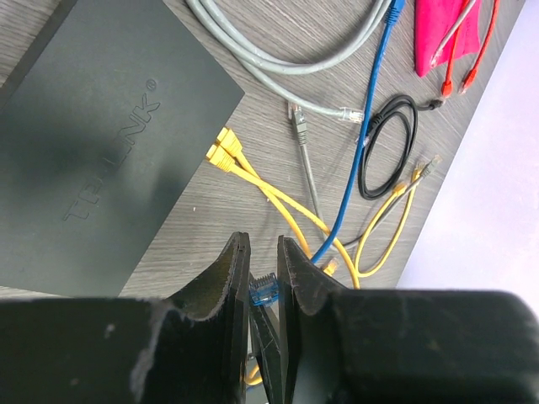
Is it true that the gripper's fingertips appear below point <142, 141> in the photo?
Yes
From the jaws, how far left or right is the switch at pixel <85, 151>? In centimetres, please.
Left: 8.6 cm
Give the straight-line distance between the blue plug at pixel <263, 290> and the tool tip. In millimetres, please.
20 mm
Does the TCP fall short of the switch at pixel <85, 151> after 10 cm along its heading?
No
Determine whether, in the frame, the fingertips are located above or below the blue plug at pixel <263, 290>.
Above
